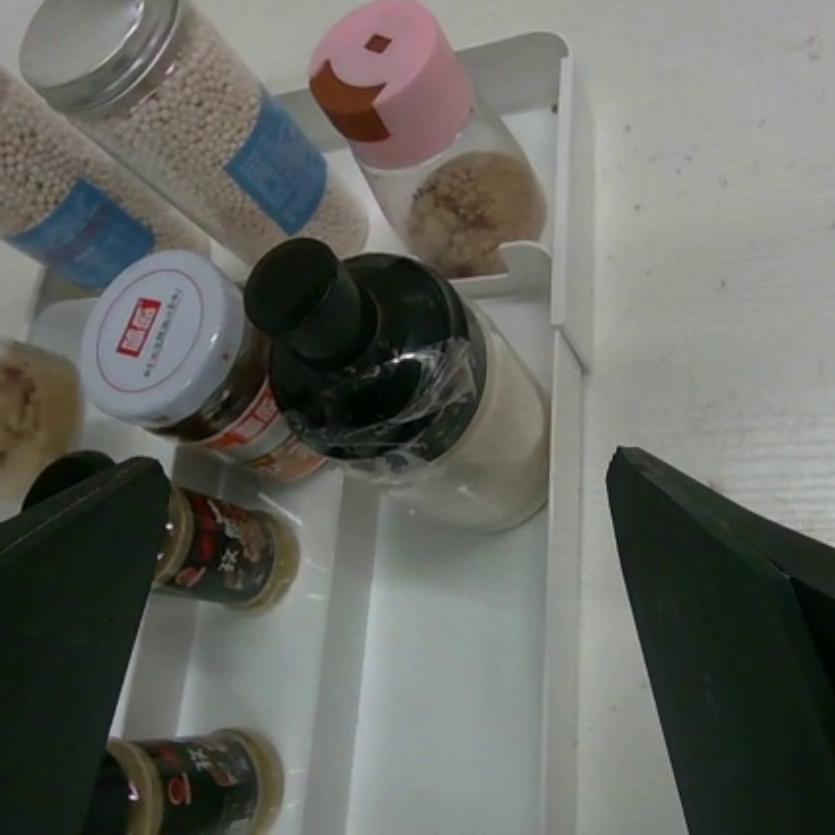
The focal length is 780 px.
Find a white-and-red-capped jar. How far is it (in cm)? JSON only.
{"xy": [174, 357], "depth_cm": 24.8}
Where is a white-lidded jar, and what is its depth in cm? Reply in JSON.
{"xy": [121, 52], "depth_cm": 23.6}
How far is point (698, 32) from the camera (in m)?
0.334
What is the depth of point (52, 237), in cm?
32.7
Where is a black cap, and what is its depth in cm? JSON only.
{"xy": [304, 302], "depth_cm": 17.2}
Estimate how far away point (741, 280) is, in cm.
28.6
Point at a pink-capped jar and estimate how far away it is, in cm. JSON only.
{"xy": [449, 174], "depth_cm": 27.3}
